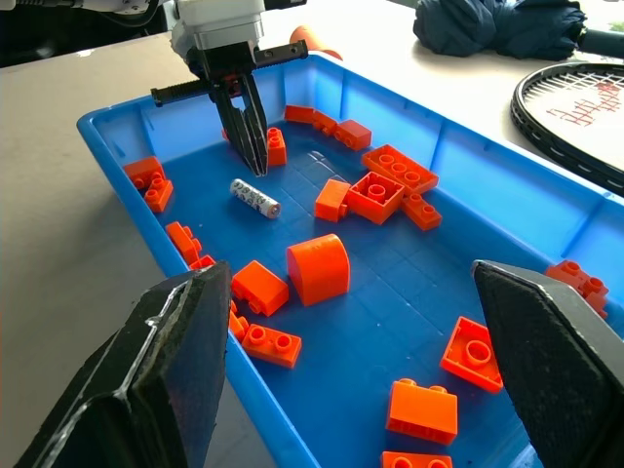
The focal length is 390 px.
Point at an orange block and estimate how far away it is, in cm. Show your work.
Location: (265, 343)
Edge pixels: (244, 338), (298, 353)
Apparent size = √((298 - 244)² + (353 - 338)²) = 56 px
Physical size ≈ 3.1 cm
Depth = focal length × physical size / apparent size = 390 × 3.1 / 56 = 21.6 cm
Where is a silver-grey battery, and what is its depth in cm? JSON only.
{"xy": [260, 202], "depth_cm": 28.7}
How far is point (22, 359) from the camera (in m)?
0.218
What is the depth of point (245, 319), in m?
0.216
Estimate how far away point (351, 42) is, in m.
0.573
